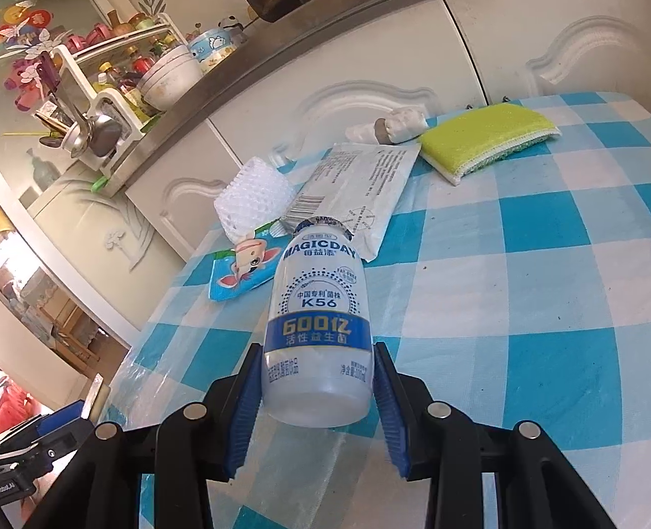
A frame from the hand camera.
- Depth of pixel (260, 487) from the viewer?
A. 3.4 cm B. 12.7 cm C. 24.5 cm D. 6.6 cm
- B
- Depth of pixel (225, 468) from the viewer?
A. 1.5 cm B. 3.0 cm C. 6.1 cm D. 12.3 cm
- C
- Depth of pixel (430, 473) from the viewer?
A. 1.5 cm B. 3.0 cm C. 0.7 cm D. 6.2 cm
- D
- Depth of pixel (394, 318) from the viewer?
A. 17.0 cm B. 29.8 cm C. 52.3 cm
- A
- Depth of pixel (141, 196) from the viewer?
A. 67.9 cm B. 45.4 cm
- A
- Depth of pixel (409, 33) from the viewer?
A. 6.9 cm B. 60.2 cm C. 14.3 cm D. 29.3 cm
- D
